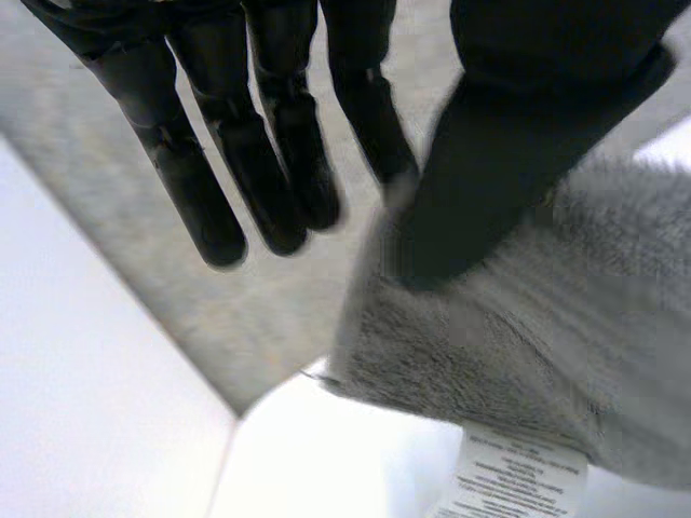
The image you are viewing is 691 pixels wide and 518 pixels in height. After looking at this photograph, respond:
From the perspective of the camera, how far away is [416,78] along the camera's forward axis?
519 millimetres

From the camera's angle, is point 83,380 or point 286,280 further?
point 286,280

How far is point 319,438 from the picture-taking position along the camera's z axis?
44.8cm

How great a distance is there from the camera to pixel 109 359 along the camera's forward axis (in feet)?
1.438

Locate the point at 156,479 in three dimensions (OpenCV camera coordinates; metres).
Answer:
(-0.179, 0.204, 0.394)

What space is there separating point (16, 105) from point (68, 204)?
0.407ft

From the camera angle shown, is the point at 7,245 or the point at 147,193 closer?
the point at 7,245

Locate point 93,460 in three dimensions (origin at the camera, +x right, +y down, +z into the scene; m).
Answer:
(-0.211, 0.165, 0.350)

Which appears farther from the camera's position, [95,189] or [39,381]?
[95,189]

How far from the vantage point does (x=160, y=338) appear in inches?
21.43

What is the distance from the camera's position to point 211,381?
589 millimetres

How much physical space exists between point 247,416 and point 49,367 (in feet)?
0.887

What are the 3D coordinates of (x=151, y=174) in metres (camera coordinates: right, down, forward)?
(-0.242, -0.110, 0.524)

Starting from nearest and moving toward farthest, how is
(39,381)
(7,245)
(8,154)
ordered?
(39,381) < (7,245) < (8,154)

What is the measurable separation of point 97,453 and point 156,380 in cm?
13.1

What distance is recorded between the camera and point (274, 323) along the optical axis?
579 millimetres

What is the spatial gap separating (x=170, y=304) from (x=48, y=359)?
0.650ft

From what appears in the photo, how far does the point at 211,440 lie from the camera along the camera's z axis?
0.503m

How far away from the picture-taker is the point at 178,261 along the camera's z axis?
21.73 inches

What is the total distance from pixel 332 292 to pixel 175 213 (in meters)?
0.227

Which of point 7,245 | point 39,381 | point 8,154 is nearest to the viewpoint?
point 39,381

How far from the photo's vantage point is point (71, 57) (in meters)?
0.489

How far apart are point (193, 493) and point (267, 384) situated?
18.8 centimetres
